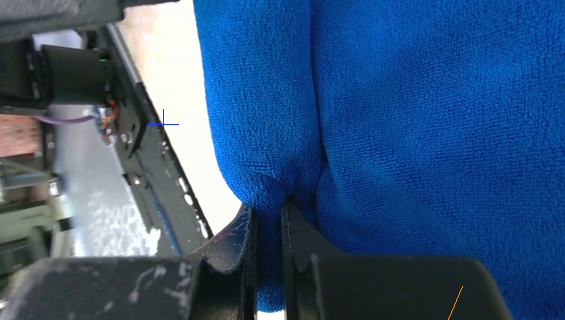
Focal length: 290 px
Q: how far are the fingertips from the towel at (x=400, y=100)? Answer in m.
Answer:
0.076
